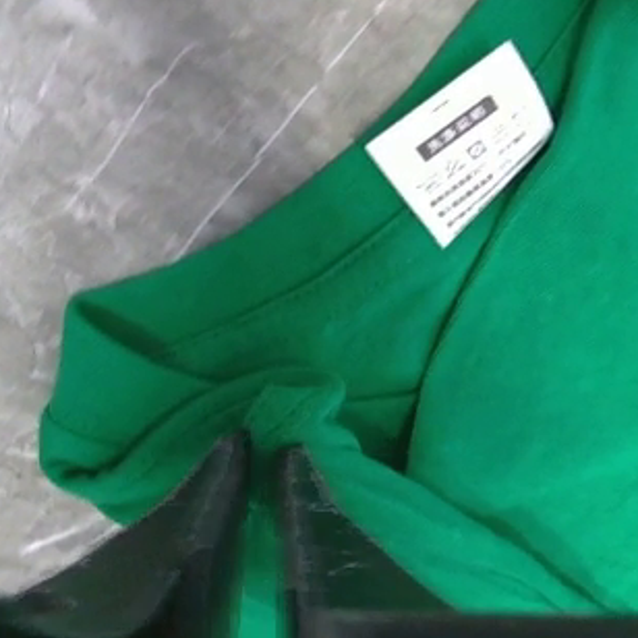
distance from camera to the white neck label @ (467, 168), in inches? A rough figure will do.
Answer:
The depth is 6 inches.
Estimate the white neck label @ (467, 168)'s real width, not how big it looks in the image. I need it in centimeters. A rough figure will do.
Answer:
Close to 3 centimeters.
